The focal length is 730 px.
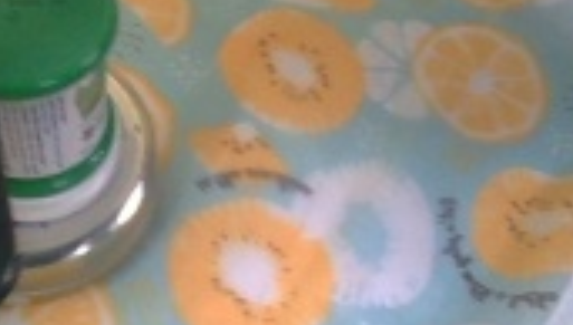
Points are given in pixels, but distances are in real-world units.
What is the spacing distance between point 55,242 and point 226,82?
8.4cm

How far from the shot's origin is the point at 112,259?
187mm

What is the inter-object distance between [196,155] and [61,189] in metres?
0.06

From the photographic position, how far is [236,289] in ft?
0.65

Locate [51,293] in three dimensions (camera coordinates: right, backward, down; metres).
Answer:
(-0.060, -0.183, 0.034)

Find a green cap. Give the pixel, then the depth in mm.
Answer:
(15, 15), 140 mm

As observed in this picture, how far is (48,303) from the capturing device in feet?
0.61

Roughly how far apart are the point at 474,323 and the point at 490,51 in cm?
10.1

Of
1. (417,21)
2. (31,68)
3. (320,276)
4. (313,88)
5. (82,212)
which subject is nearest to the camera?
(31,68)

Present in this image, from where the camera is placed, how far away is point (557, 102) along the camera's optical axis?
9.97 inches

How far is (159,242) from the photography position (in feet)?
0.66

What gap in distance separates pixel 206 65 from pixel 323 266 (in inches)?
2.98

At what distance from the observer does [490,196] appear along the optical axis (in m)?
0.23

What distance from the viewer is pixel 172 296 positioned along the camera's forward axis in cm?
19.3

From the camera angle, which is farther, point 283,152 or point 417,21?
point 417,21

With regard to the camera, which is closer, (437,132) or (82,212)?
(82,212)

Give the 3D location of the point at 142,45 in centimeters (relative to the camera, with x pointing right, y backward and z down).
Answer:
(-4.6, -23.3, -3.7)

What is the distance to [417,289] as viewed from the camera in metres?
0.21
